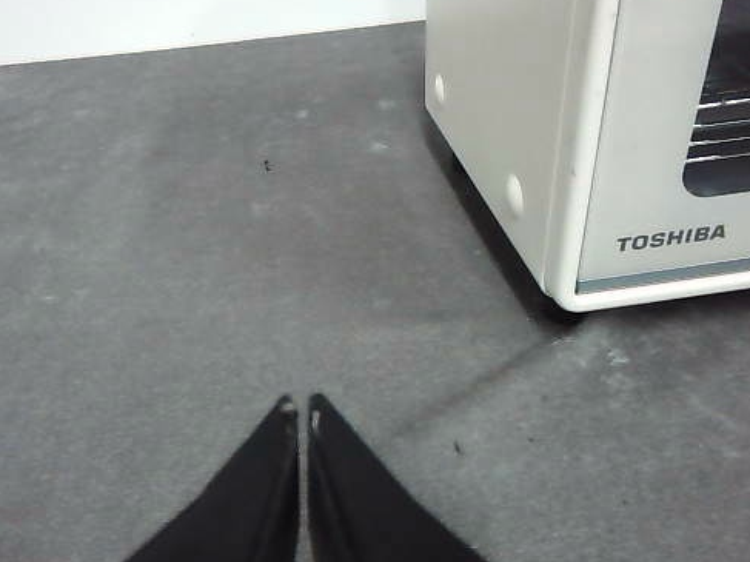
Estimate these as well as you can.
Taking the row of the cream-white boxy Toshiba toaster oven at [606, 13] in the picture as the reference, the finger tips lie below it.
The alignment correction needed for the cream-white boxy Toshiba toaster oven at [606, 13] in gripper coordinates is 3.5 in right and 2.5 in up.
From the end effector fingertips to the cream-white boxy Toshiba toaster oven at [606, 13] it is 5.9 in.
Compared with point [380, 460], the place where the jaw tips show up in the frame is higher.
